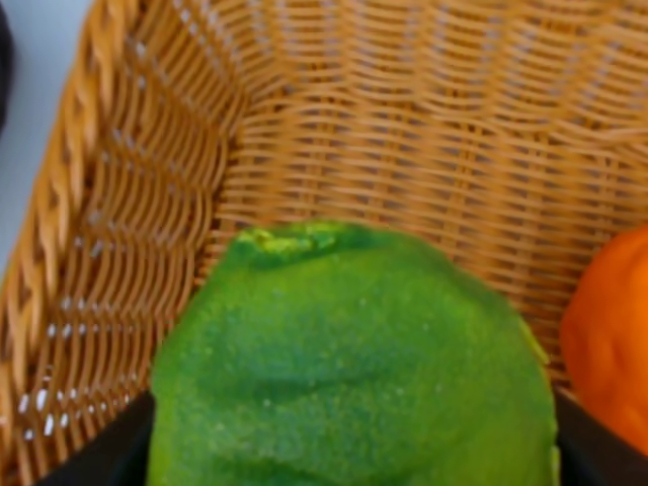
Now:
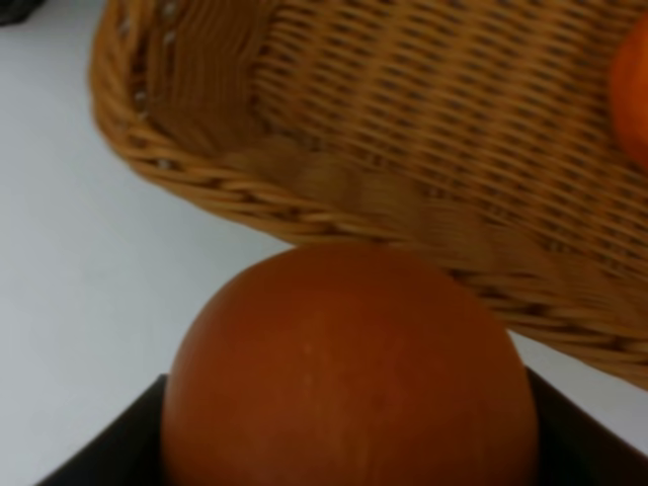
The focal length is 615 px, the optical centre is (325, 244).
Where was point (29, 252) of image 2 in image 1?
out of view
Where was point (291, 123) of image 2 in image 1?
hidden
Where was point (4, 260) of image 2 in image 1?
out of view
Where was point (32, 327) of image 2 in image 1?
out of view
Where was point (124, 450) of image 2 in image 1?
on the gripper
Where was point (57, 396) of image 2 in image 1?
out of view
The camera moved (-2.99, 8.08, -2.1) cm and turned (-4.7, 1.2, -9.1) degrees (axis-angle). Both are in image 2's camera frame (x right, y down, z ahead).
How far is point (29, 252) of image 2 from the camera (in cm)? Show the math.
In image 1: out of view, so can't triangulate
Depth by eye ≈ 23.9 cm
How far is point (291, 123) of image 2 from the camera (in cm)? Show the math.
In image 1: hidden, so can't triangulate
Depth by eye ≈ 21.3 cm
